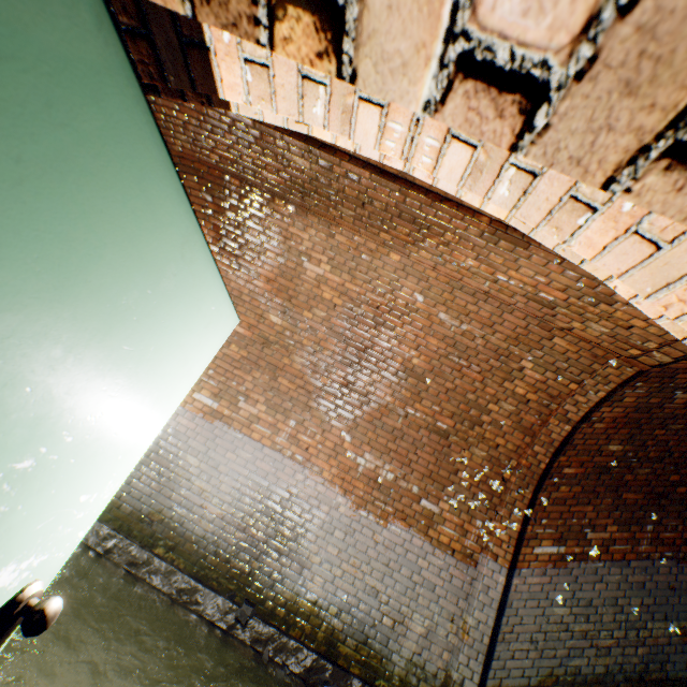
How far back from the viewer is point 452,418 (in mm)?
4715

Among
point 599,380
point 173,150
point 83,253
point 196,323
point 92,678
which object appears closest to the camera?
point 83,253

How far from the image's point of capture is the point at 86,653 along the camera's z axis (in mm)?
2951

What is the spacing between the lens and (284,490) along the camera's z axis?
4504mm

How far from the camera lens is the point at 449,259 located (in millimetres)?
3584

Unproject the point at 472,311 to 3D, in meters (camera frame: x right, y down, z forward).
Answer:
(1.55, -0.38, 4.11)

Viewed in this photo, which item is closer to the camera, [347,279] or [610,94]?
[610,94]

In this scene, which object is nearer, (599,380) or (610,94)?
(610,94)

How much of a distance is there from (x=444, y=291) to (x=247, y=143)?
8.81ft

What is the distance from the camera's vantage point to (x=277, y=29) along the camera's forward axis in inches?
16.2

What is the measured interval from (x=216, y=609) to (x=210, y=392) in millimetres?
2552

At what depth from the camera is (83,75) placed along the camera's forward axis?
1.61 ft

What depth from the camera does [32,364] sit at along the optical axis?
2.05 feet

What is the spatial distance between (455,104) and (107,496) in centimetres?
132

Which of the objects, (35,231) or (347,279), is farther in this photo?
(347,279)

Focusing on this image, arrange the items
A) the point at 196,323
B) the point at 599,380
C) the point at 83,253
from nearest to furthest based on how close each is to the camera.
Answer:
the point at 83,253 < the point at 196,323 < the point at 599,380

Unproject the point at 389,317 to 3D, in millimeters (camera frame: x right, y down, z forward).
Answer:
(605, -349, 4555)

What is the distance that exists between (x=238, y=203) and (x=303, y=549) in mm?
4462

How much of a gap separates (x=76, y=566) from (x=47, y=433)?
430cm

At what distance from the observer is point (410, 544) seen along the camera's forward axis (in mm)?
4391

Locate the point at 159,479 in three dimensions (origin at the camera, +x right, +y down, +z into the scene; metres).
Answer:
(-2.37, 1.75, 4.42)

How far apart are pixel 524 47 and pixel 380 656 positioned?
531 centimetres

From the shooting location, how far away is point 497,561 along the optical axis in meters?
4.21
